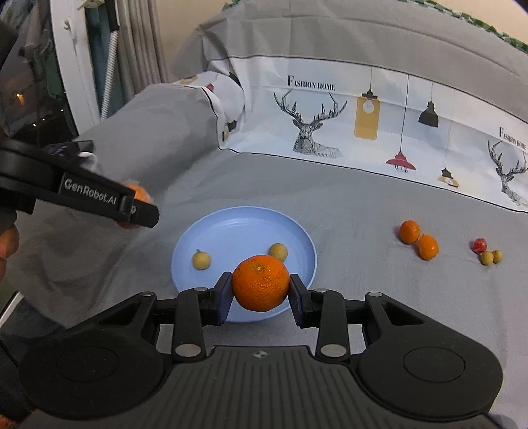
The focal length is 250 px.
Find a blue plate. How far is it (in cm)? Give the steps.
Pixel: (233, 234)
Edge pixels: (174, 249), (314, 246)
Span in pixels = √((314 - 174)² + (249 - 246)²) = 140 px
Physical span ≈ 20.0 cm
Distance from the camera = focal length × physical span / span in pixels = 250 × 20.0 / 140 = 35.7 cm
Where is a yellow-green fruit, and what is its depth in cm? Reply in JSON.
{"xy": [200, 258], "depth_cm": 33.2}
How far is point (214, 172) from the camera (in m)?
0.528
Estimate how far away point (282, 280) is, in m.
0.131
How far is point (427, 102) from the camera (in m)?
0.463
